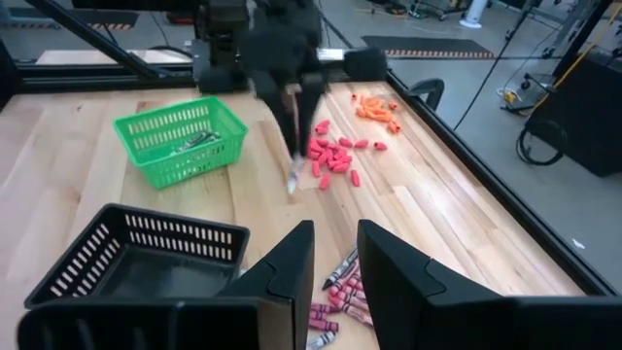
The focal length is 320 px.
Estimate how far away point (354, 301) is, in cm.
33.1
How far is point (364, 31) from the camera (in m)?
3.38
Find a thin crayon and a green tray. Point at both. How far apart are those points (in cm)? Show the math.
Thin crayon: pixel (340, 271), depth ≈ 35.4 cm
Green tray: pixel (154, 131), depth ≈ 46.3 cm
Difference in the image plane ≈ 31.7 cm
Depth difference = 46.3 − 35.4 = 10.9 cm
Straight-line distance = √(difference in the image plane² + depth difference²) = √(31.7² + 10.9²) = 33.5 cm
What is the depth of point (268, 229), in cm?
39.0
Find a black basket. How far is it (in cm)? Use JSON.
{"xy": [143, 254], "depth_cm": 34.5}
